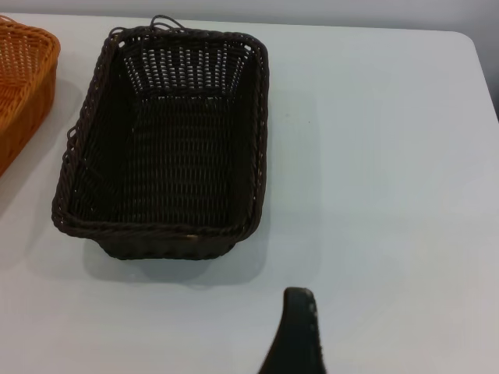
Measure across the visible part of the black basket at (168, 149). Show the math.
True size ≈ 27.7 cm
Opposite edges: (146, 258), (196, 29)
Size in pixels = √((196 - 146)² + (258 - 29)²) = 234 px
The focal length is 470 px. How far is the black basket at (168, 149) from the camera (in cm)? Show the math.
Distance from the camera = focal length · true size / size in pixels = 470 · 27.7 / 234 = 55.6 cm
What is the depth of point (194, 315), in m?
0.479
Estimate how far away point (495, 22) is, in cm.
73.6
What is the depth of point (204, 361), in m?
0.456
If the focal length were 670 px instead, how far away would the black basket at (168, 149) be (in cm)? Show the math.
Distance from the camera = focal length · true size / size in pixels = 670 · 27.7 / 234 = 79.3 cm
